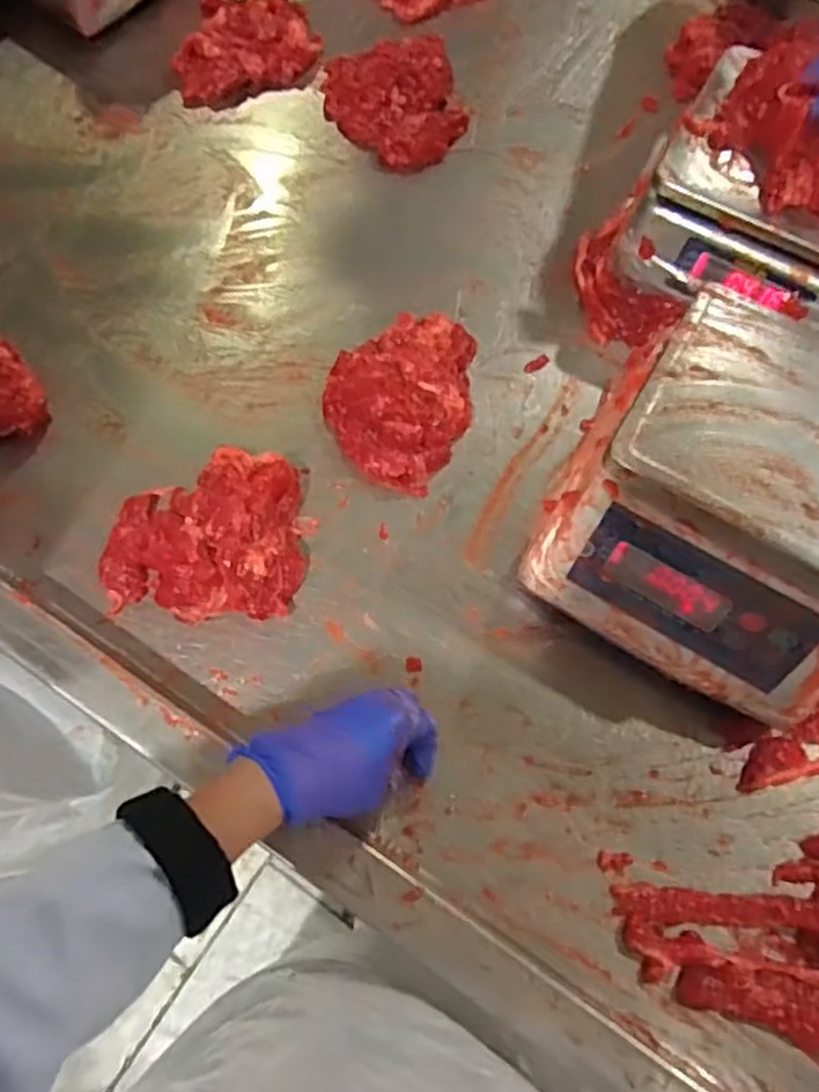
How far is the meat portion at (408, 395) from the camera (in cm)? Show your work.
Opposite edges: (407, 314), (407, 495)
Real span ≈ 15.7 cm
Apparent span = 495 − 314 = 181 px
Focal length ≈ 740 px
Distance = focal length × real span ÷ apparent span = 740 × 15.7 ÷ 181 = 64.2 cm
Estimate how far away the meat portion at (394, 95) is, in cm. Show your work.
Opposite edges: (325, 117), (453, 72)
Real span ≈ 14.1 cm
Apparent span = √((453 − 325)² + (117 − 72)²) = 136 px
Distance = focal length × real span ÷ apparent span = 740 × 14.1 ÷ 136 = 76.7 cm
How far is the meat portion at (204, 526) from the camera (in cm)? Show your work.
Opposite edges: (99, 560), (308, 559)
Real span ≈ 16.7 cm
Apparent span = √((308 − 99)² + (560 − 559)²) = 209 px
Distance = focal length × real span ÷ apparent span = 740 × 16.7 ÷ 209 = 59.1 cm
